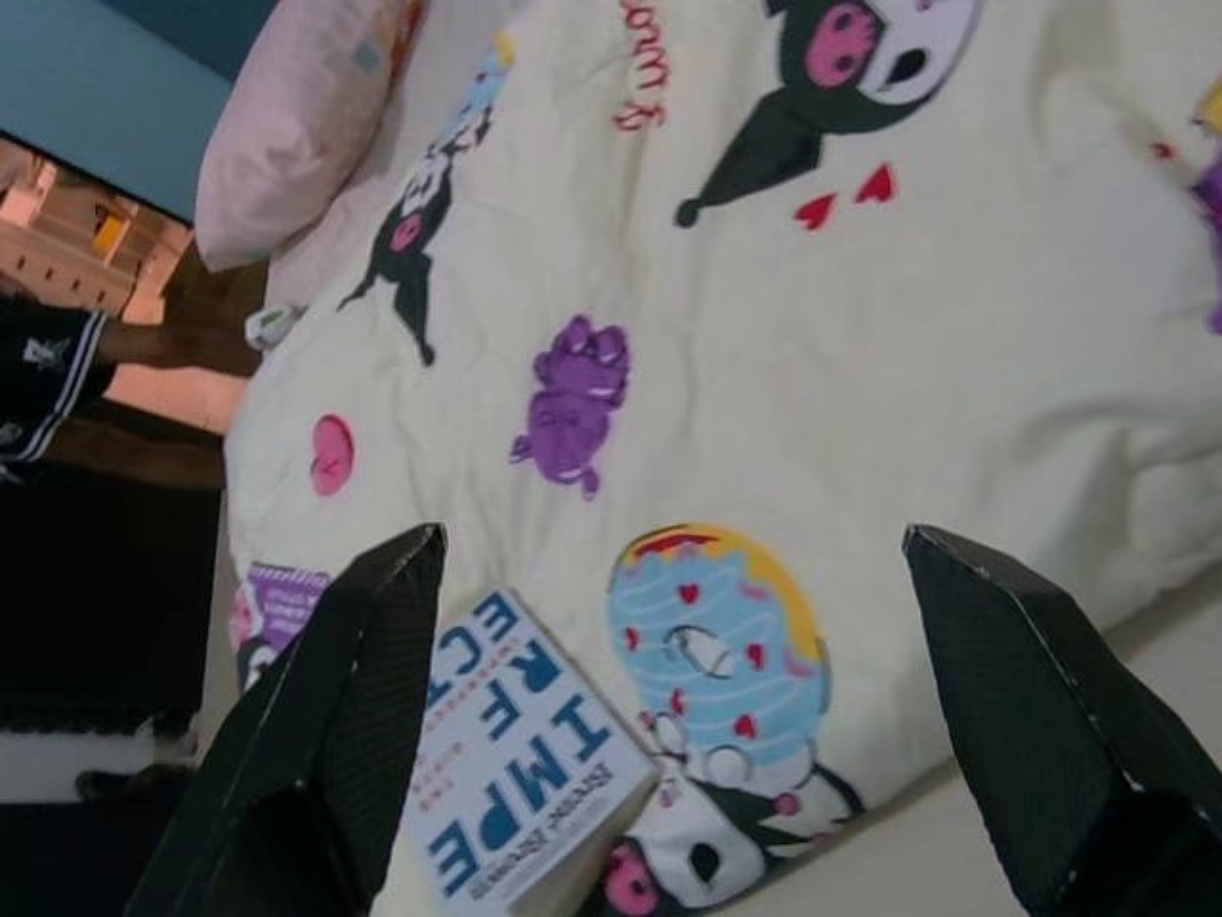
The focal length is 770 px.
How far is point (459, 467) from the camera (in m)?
0.600
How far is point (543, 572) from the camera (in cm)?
53.7
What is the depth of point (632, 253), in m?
0.516
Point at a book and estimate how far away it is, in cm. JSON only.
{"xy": [514, 774], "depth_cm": 47.8}
